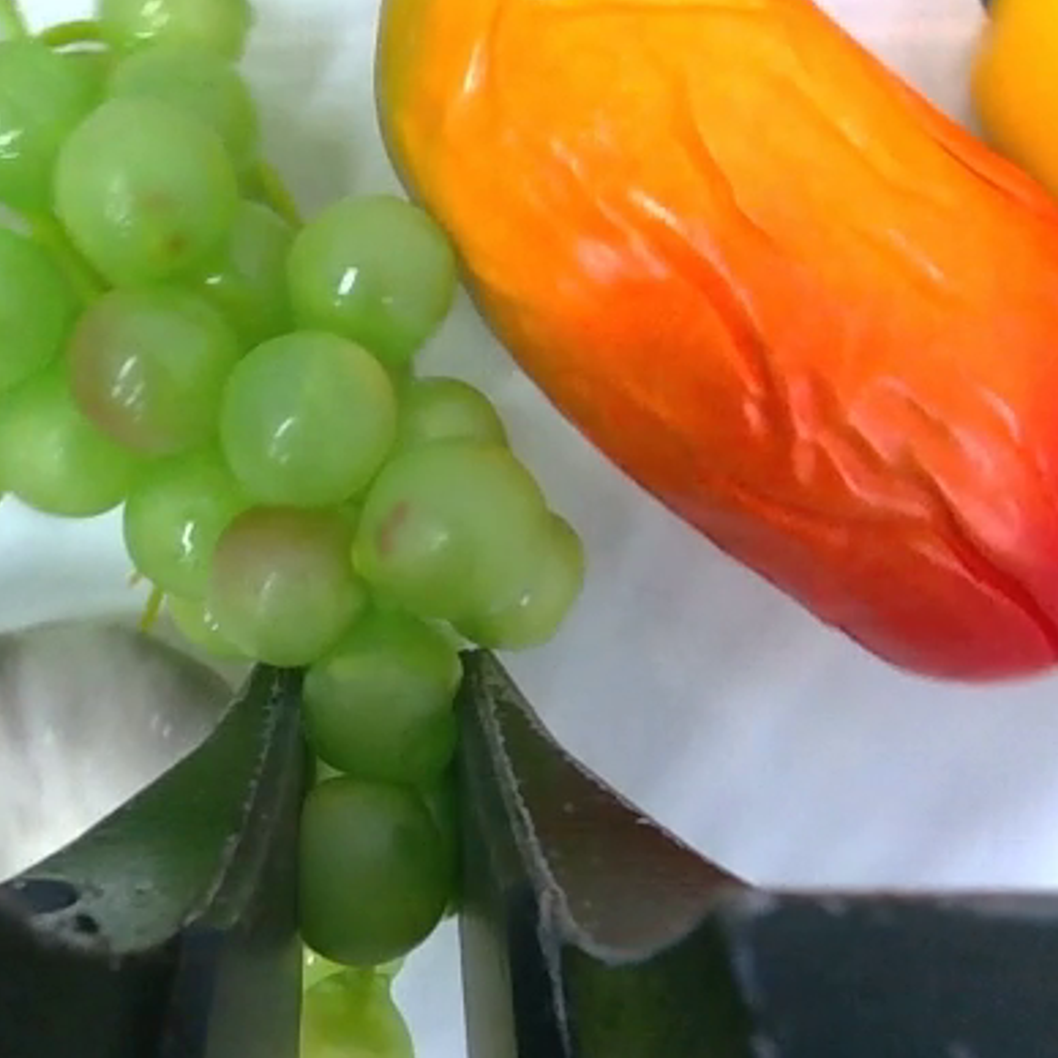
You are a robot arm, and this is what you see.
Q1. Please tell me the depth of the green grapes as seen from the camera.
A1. 127 mm.

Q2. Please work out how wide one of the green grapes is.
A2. 17 mm.

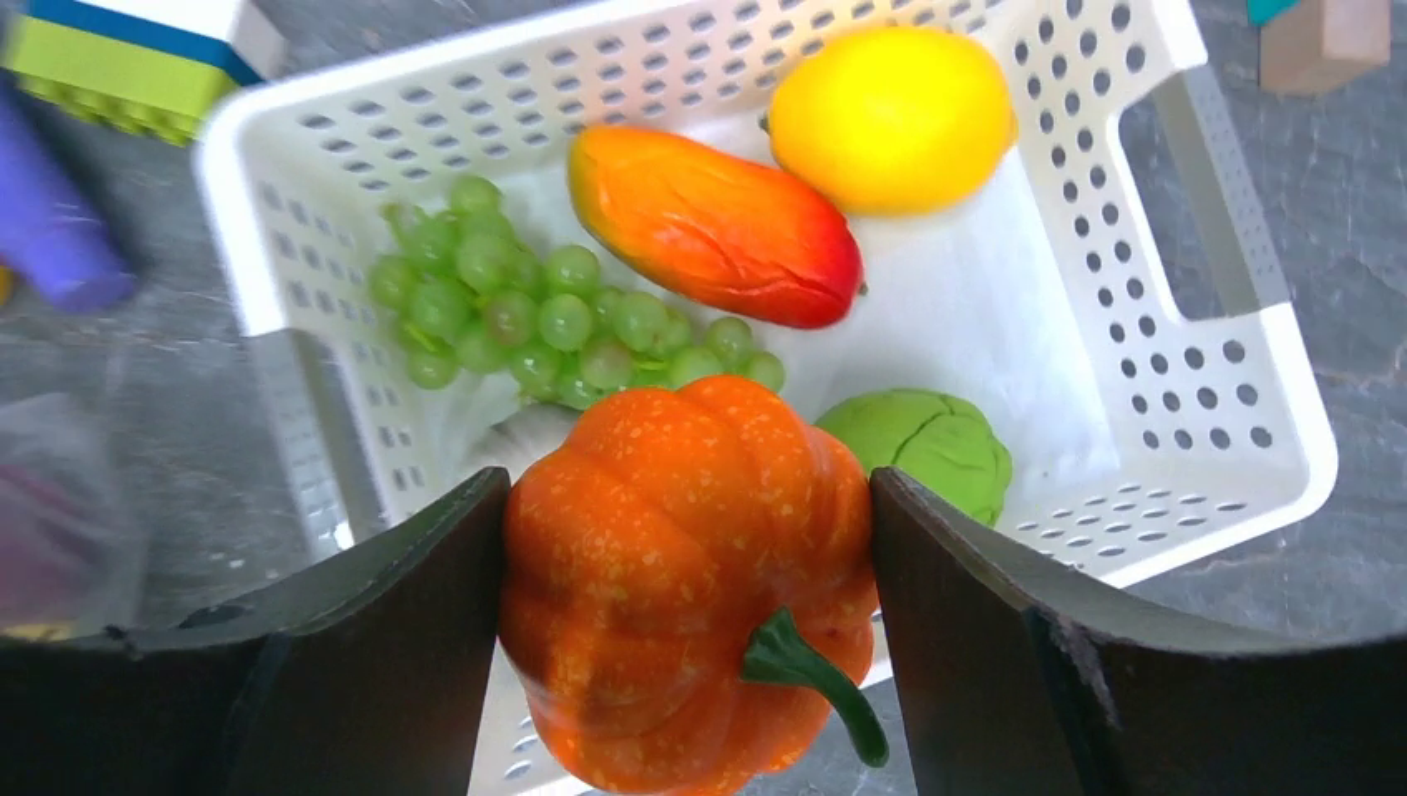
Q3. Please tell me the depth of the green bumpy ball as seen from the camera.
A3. 228 mm.

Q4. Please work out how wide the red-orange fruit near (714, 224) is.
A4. 51 mm.

